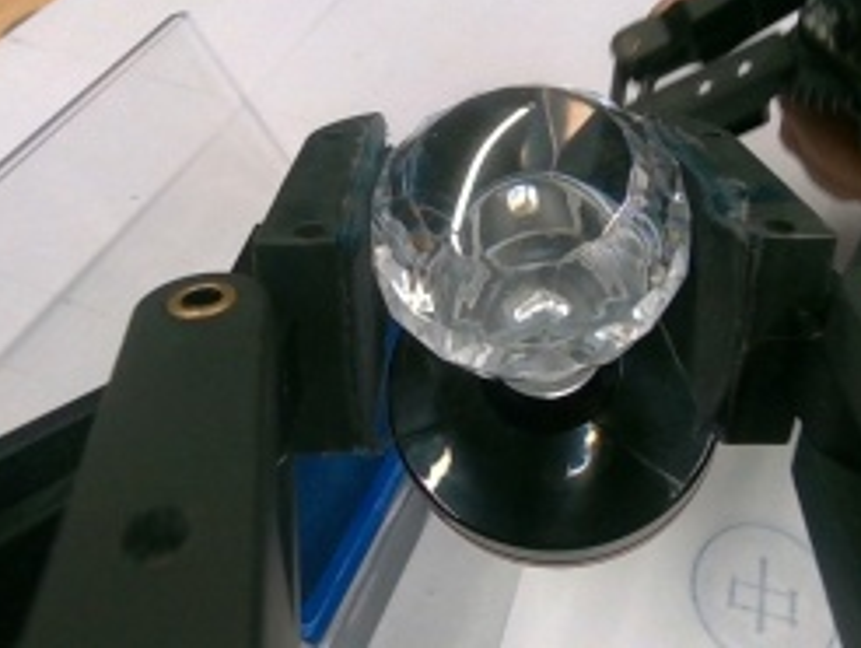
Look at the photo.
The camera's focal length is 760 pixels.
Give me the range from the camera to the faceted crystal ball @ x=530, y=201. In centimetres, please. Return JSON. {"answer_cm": 9.5}
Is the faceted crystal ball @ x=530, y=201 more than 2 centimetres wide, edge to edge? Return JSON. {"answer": true}
